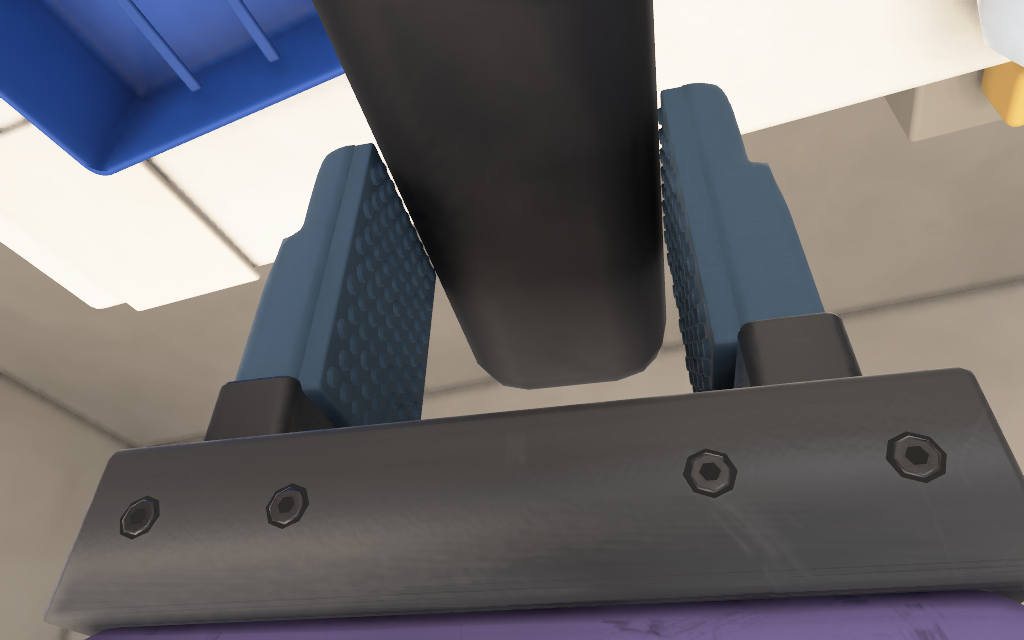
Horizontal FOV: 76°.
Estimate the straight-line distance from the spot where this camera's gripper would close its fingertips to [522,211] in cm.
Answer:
1.4

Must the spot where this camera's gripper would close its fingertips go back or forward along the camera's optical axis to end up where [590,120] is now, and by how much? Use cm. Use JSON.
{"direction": "back", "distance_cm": 2.7}

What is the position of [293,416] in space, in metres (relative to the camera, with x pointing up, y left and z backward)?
(-0.013, 0.028, -0.085)

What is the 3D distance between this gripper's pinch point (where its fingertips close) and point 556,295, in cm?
2.1

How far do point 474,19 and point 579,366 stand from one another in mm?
87

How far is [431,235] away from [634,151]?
41 millimetres

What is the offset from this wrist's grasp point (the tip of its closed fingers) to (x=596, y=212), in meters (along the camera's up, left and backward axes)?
(-0.005, -0.011, 0.012)

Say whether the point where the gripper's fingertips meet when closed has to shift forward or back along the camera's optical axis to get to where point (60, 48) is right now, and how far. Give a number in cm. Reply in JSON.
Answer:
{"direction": "forward", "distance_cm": 24.8}

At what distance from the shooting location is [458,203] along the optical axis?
0.378 ft

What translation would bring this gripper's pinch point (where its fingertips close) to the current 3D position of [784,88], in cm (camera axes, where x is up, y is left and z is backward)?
(12.4, -17.1, -29.3)

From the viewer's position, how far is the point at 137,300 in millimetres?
588

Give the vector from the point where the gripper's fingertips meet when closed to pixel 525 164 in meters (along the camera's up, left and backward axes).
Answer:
(0.001, 0.002, 0.021)

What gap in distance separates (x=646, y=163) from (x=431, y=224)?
0.132 ft

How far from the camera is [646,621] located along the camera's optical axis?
0.056 metres

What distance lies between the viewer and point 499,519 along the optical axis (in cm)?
6.3

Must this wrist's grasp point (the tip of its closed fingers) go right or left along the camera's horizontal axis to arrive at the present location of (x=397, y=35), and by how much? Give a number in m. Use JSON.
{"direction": "left", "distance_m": 0.020}

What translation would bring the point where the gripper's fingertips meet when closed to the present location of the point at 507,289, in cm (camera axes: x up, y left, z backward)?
(-1.8, 0.5, -0.5)

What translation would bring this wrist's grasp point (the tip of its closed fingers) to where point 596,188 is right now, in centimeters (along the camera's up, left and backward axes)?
(-0.2, -1.1, 1.6)

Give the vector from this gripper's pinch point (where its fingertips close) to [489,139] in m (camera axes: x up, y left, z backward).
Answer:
(0.004, 0.007, 0.025)

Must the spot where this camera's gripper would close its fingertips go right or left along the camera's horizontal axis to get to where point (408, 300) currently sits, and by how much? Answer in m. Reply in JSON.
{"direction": "left", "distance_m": 0.024}
